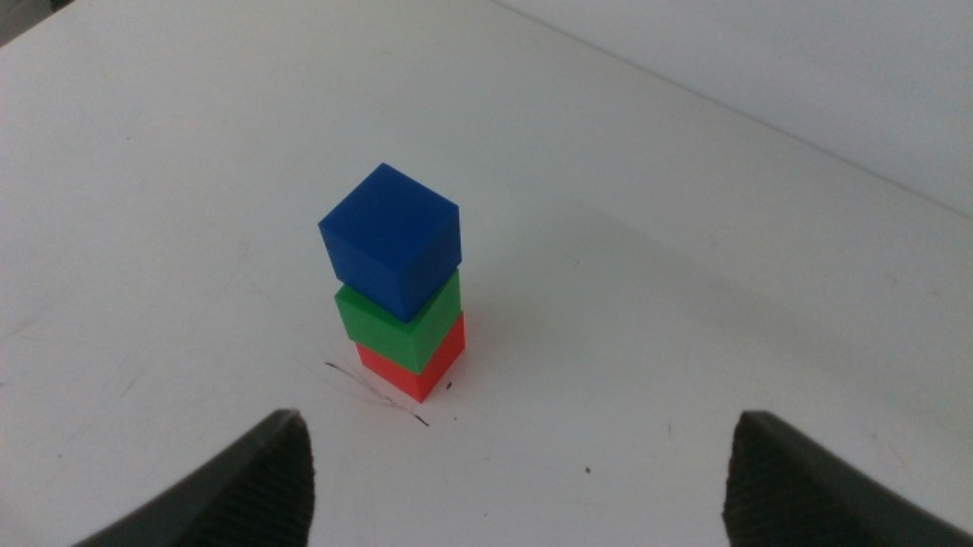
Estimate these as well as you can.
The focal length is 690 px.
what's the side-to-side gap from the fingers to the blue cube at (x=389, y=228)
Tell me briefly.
Maybe 54 millimeters to the left.
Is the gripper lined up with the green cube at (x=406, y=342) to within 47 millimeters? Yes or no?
no
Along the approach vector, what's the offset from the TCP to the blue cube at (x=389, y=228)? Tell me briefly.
Around 229 millimeters forward.
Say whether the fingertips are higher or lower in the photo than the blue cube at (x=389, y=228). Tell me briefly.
The fingertips are lower in the photo.
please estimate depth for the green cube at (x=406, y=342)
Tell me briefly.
It's 382 millimeters away.
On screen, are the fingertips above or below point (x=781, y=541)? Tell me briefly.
The fingertips appear above point (x=781, y=541) in the image.
